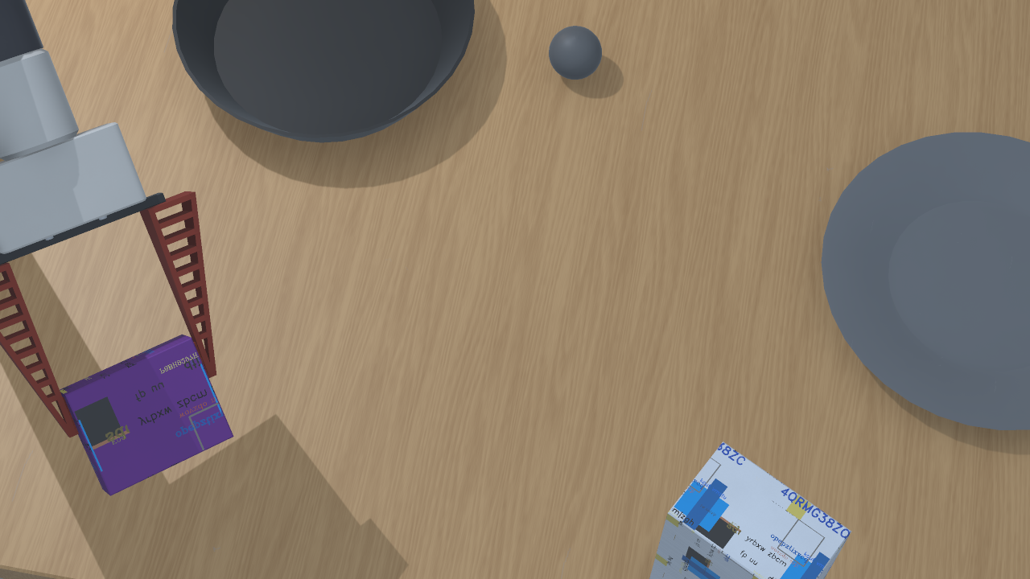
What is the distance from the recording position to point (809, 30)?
1.412 m

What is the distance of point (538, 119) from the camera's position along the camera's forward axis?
136.9 cm

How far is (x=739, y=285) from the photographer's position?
1.303 metres

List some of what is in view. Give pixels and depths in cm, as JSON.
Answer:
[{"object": "ball", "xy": [575, 52], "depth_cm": 135.2}]

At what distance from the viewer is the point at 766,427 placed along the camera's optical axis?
125.0 centimetres

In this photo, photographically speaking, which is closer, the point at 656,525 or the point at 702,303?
the point at 656,525

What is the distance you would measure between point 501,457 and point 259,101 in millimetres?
360

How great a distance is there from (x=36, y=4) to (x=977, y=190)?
30.58 inches

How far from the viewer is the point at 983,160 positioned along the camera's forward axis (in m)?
1.341

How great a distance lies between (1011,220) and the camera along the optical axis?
1.328m

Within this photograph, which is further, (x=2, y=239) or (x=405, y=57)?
(x=405, y=57)

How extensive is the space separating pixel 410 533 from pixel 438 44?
0.417m

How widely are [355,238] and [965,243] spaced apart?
0.470 meters

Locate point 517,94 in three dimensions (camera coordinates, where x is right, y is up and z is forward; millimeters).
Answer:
(2, 157, 1380)

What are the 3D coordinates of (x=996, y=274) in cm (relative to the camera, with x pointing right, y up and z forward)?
(36.8, 1.1, 130.6)

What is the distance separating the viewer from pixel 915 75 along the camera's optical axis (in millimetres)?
1393

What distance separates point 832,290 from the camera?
128.1 centimetres
